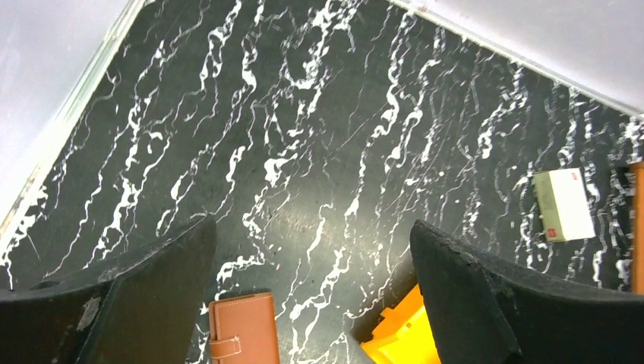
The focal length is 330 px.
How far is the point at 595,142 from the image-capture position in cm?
58.2

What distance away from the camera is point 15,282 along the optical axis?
377 millimetres

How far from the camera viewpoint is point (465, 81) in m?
0.550

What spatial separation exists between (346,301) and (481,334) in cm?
38.1

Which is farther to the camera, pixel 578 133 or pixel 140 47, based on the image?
pixel 578 133

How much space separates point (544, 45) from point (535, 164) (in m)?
0.205

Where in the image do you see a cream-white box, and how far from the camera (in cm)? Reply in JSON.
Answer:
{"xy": [564, 204], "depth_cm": 50.5}

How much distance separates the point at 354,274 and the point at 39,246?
393 millimetres

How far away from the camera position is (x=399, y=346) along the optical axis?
41.1 cm

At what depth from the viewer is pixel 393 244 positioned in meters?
0.475

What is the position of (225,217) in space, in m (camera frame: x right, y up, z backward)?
(-0.120, -0.042, -0.436)

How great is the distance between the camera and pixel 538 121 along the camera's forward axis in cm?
56.5

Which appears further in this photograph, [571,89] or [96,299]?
[571,89]

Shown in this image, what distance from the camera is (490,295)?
0.081m

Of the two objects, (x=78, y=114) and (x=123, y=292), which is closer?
(x=123, y=292)

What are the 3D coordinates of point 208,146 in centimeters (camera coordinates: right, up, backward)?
(-14.7, 5.3, -44.7)

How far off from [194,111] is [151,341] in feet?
1.332

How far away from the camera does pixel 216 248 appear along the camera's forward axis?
1.400 ft
